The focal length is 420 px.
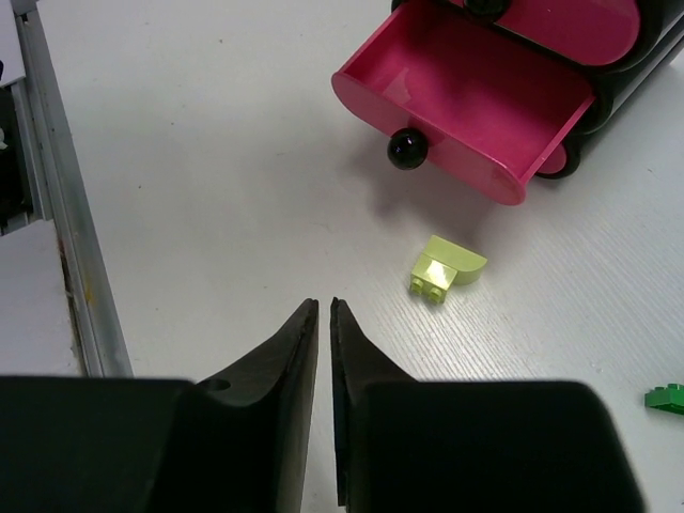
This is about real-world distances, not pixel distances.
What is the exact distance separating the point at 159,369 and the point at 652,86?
0.528m

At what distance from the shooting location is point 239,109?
46.3 centimetres

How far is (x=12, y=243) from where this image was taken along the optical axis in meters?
0.429

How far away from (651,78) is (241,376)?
0.498m

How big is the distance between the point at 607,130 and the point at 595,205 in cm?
8.4

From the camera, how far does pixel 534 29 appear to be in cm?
26.8

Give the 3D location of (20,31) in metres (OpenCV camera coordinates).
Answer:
(-0.452, -0.325, 0.584)

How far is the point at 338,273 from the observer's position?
1.209 ft

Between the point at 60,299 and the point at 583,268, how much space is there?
469 millimetres

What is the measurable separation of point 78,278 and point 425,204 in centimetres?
34.4

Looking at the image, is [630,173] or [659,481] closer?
[659,481]

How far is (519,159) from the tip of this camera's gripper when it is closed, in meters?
0.227

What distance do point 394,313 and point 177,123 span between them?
0.326 m

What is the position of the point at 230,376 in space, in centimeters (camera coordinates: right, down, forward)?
(-2.2, 2.2, 8.1)

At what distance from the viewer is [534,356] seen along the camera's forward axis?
319 mm

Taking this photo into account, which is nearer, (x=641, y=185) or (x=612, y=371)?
(x=612, y=371)

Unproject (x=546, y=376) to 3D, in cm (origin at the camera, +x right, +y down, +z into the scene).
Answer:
(15.3, 8.6, 31.2)

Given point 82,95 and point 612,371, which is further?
point 82,95

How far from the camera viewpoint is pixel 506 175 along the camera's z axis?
0.271 meters

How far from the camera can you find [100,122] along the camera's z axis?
48.6 cm

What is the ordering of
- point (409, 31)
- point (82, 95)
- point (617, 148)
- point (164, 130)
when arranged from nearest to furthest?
point (409, 31)
point (617, 148)
point (164, 130)
point (82, 95)

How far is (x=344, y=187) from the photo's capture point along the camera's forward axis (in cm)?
40.3

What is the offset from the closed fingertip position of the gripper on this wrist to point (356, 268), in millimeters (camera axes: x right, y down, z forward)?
(19, -11, 218)

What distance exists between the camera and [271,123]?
448 millimetres

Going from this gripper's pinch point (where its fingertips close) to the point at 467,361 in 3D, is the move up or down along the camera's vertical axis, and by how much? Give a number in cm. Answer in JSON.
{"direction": "down", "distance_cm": 6.0}

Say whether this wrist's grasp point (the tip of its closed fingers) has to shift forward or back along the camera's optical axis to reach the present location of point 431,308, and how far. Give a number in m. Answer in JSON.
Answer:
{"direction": "forward", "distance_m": 0.195}

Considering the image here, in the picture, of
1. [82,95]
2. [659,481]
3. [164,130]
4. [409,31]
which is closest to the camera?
[659,481]
